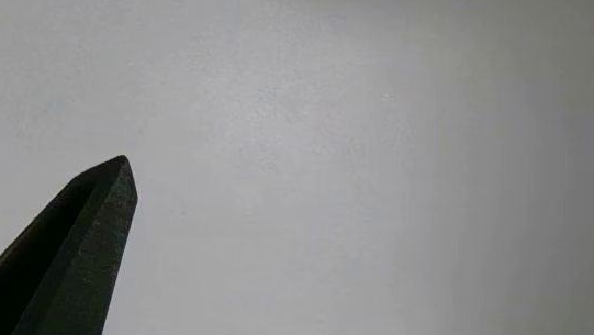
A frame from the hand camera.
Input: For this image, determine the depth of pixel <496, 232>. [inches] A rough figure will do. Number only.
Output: 10
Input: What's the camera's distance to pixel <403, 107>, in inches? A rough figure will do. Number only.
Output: 9
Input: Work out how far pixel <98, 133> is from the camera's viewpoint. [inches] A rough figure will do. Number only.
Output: 10
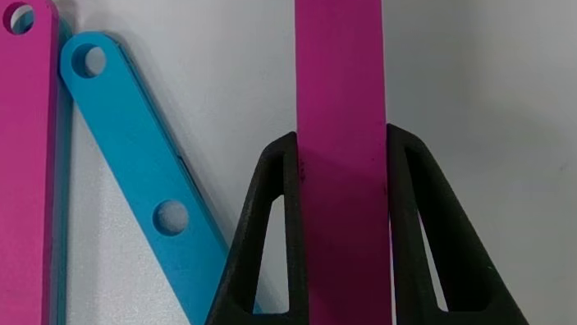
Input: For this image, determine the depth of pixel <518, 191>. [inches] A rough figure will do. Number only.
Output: 6
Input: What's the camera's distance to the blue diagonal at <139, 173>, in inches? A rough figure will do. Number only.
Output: 6
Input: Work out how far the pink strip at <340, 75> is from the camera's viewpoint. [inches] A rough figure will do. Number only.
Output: 5
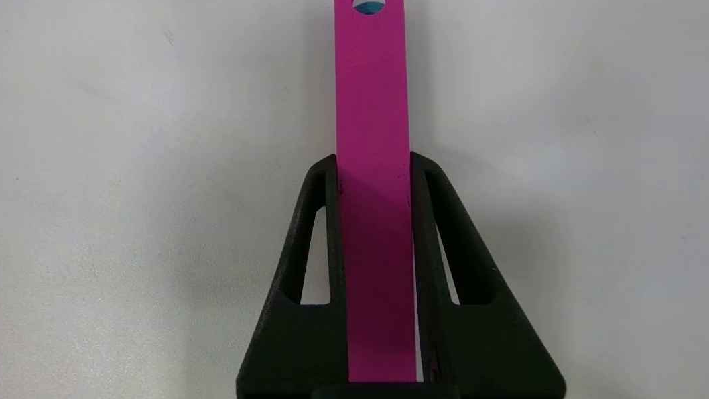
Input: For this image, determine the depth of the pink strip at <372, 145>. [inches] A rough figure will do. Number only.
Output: 5
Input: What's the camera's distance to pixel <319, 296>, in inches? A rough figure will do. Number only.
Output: 5
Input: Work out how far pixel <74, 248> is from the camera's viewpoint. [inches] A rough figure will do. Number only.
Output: 5
